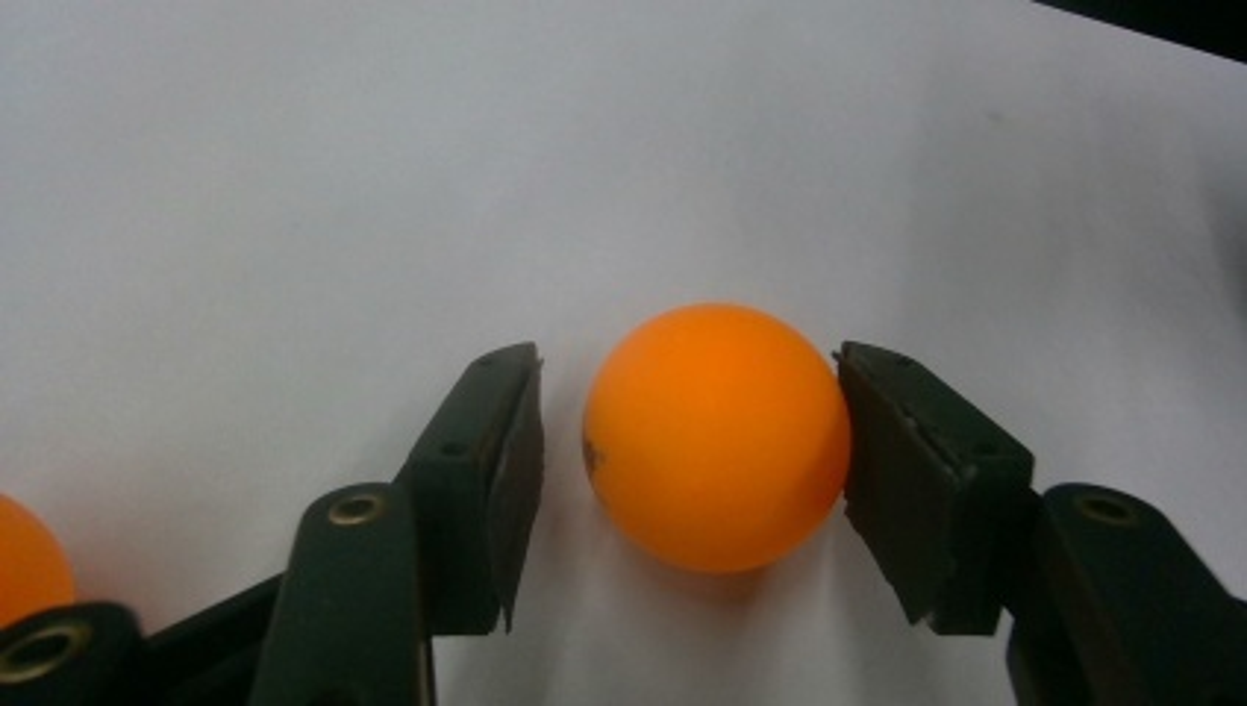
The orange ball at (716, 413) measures 3 centimetres across.
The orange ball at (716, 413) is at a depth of 7 centimetres.
